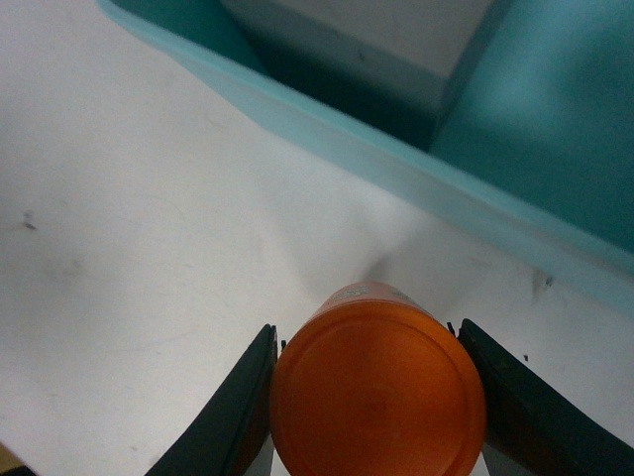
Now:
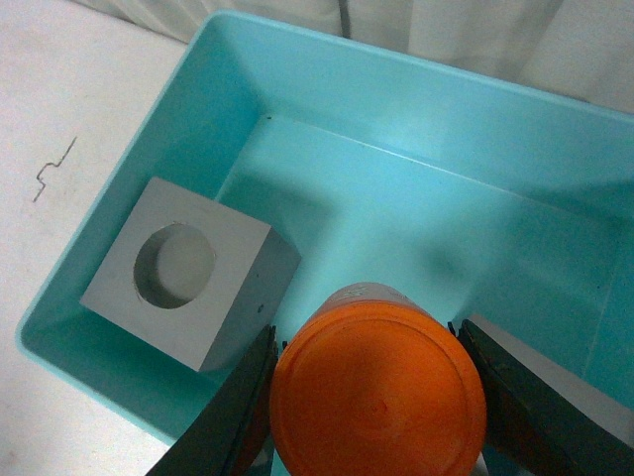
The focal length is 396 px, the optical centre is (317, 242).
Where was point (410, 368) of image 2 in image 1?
moved
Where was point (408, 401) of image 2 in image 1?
moved
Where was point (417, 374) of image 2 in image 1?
moved
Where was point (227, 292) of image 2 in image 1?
out of view
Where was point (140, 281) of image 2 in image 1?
out of view
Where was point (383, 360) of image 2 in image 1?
moved
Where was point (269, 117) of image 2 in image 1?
out of view
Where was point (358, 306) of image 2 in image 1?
moved
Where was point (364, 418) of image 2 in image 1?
moved
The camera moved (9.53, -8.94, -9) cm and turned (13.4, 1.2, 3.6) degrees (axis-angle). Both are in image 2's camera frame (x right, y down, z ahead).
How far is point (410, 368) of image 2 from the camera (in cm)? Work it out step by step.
Same point in image 1: it moved, so can't triangulate
Depth ≈ 8.1 cm
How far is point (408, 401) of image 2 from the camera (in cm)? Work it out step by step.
Same point in image 1: it moved, so can't triangulate
Depth ≈ 8.1 cm
